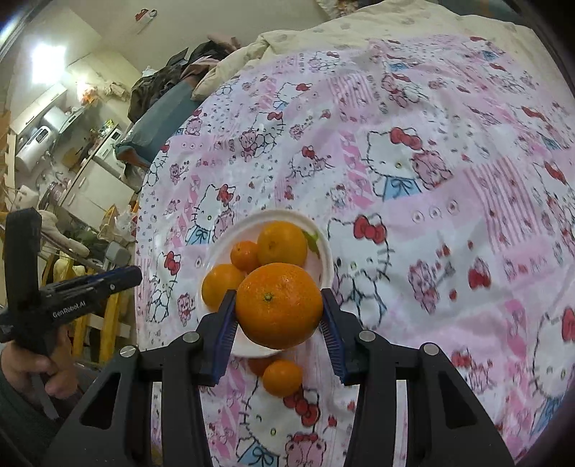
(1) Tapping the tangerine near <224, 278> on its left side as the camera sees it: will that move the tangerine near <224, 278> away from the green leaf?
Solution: No.
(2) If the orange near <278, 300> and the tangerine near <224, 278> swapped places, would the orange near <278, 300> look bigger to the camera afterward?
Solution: No.
